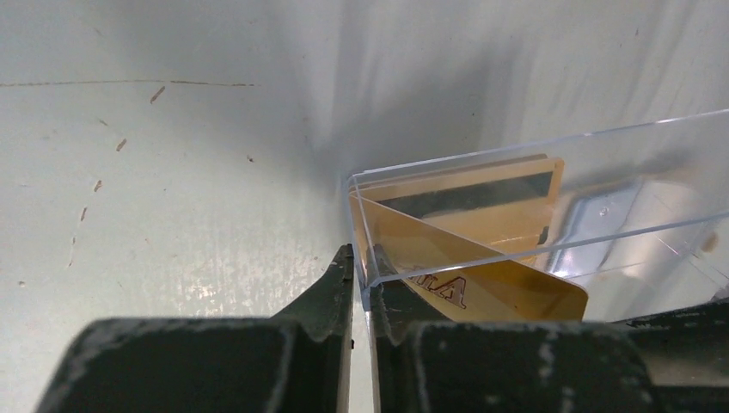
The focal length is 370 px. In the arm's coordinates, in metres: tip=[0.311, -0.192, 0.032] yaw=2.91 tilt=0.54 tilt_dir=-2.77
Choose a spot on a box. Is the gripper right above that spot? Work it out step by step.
Box: pixel (566, 228)
Going straight down, the gripper lands at: (341, 226)
Offset right in the image ≈ 0.155 m
Offset up in the image ≈ -0.049 m
Image right, in the arm's axes = (cos(yaw), sin(yaw)) = (cos(2.91), sin(2.91)) = (-0.973, 0.230)
Image up, in the arm's axes = (-sin(yaw), cos(yaw)) = (-0.230, -0.973)
Move = offset right · image right + offset up · image up = 0.155 · (-0.973, 0.230) + (-0.049) · (-0.230, -0.973) = (-0.140, 0.083) m
Target = tip + move = (0.311, -0.192) + (-0.140, 0.083) = (0.171, -0.109) m
Distance to move = √((-0.140)² + 0.083²) = 0.163 m
Lined up (within 0.02 m)? 0.163 ≥ 0.02, so no
